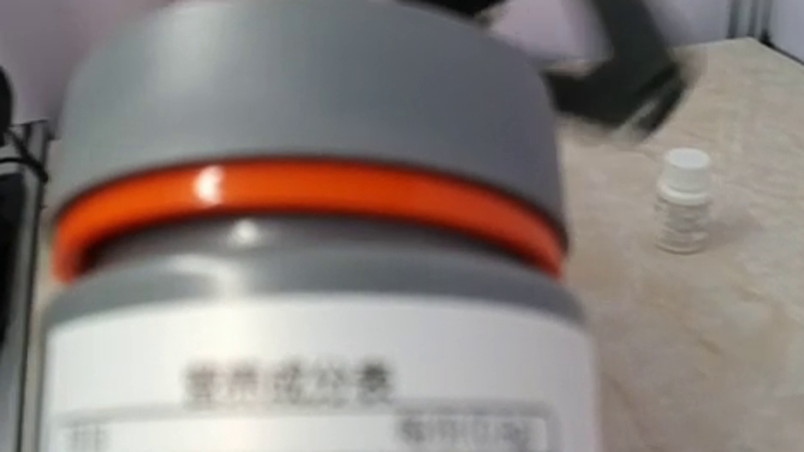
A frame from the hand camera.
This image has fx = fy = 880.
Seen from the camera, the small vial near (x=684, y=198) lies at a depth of 20 inches.
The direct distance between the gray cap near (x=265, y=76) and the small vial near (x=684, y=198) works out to 20 inches.
